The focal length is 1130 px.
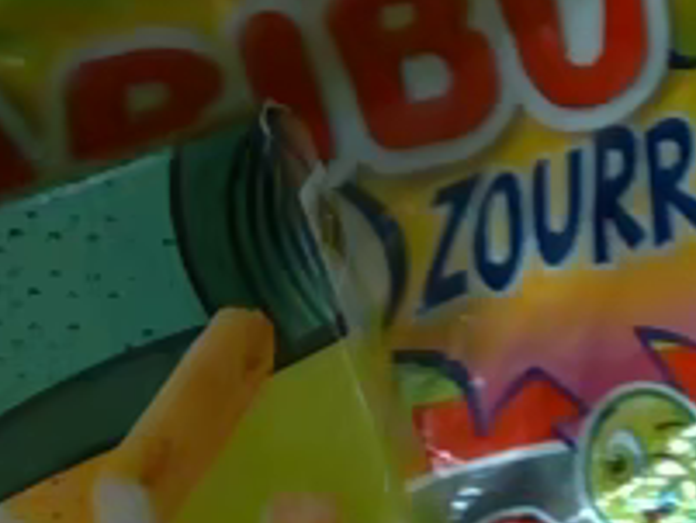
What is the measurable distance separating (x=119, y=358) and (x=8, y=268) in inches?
0.40

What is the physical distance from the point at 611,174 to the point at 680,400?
0.088ft

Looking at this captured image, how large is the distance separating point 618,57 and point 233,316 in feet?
0.189

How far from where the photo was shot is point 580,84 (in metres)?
0.125

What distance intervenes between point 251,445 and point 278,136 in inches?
0.97

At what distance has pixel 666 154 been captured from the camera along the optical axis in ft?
0.404

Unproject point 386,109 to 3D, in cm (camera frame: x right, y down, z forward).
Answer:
(0.5, -1.6, 12.6)

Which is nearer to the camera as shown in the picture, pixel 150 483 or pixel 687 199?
pixel 150 483

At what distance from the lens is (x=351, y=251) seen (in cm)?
12.6

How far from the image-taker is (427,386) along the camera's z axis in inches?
5.03

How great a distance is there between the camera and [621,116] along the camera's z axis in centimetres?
12.4

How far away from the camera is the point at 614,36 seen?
0.406 ft

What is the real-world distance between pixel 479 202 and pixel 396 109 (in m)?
0.014

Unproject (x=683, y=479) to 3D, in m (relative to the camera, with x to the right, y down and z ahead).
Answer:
(0.039, 0.025, 0.125)

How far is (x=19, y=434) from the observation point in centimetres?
8.9

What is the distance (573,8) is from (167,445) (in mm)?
66

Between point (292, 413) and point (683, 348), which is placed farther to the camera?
point (683, 348)

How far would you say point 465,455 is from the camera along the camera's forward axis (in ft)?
0.422

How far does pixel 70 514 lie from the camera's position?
8.9cm

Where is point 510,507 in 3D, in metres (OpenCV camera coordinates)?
(0.019, 0.029, 0.128)
